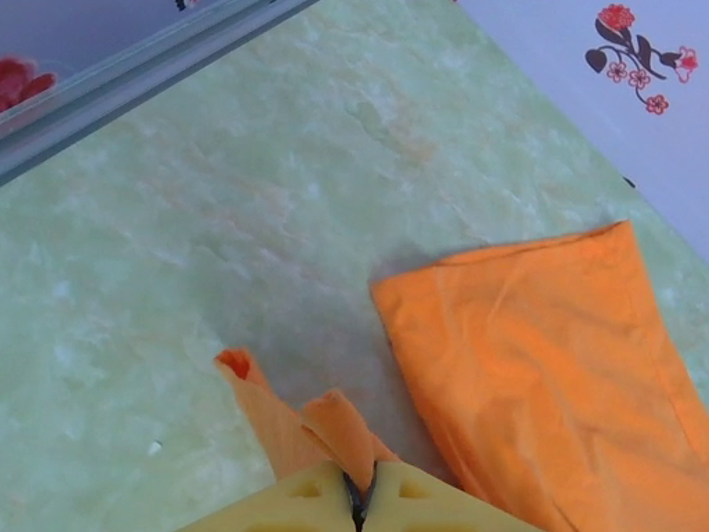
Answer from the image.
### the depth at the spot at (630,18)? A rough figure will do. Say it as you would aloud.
fifty-one centimetres

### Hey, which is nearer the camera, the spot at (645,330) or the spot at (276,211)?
the spot at (276,211)

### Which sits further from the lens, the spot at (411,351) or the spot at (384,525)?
the spot at (411,351)

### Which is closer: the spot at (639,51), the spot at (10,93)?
the spot at (10,93)

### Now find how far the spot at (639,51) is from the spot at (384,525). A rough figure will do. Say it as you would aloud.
fifty-eight centimetres

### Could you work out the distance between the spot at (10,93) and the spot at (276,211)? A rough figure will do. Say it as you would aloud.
twenty-one centimetres

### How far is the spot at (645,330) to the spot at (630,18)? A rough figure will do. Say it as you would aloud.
thirty centimetres

